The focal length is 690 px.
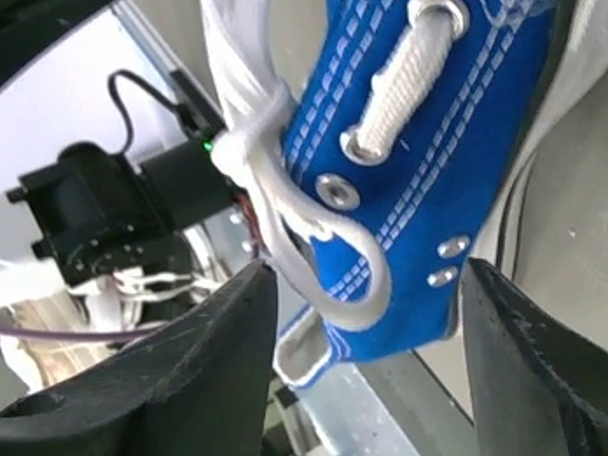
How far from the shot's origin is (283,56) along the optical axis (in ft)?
1.092

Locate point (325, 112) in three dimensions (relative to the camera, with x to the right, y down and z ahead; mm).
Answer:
(4, -22, 131)

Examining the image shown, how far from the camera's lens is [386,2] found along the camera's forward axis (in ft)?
0.356

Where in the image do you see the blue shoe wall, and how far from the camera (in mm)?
[439, 103], 121 mm

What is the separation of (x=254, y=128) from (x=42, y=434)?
9.6 centimetres

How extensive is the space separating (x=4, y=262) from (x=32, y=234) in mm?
24

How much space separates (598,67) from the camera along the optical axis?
122mm

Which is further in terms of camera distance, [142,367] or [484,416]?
[484,416]

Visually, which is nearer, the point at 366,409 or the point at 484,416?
the point at 484,416

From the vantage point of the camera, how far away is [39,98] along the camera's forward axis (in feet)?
2.600

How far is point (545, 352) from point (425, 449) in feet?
1.254

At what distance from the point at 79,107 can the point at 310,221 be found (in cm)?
73.5

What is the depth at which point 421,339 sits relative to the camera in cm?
22.4

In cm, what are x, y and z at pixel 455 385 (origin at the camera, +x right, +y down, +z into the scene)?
(7.7, 8.0, 34.9)

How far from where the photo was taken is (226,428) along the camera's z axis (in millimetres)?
100

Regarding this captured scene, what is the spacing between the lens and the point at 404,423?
46.2cm

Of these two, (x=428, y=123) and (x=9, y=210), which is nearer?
(x=428, y=123)

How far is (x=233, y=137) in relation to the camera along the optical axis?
152mm
